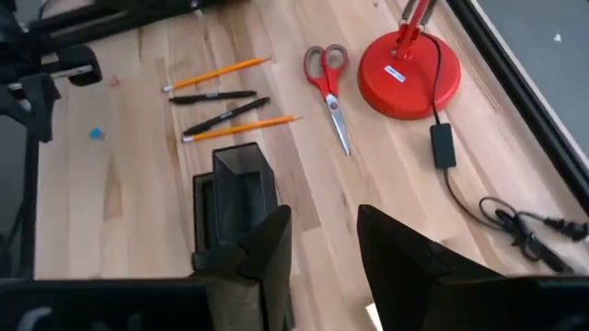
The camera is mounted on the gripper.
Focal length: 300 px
<question>If the centre marker had to be moved to sit on the red desk lamp, should the marker go right or left?</question>
<answer>right</answer>
<question>To approach the red desk lamp from its side facing away from the gripper, should you come in from the left or right, in the camera's view?</question>
<answer>right</answer>
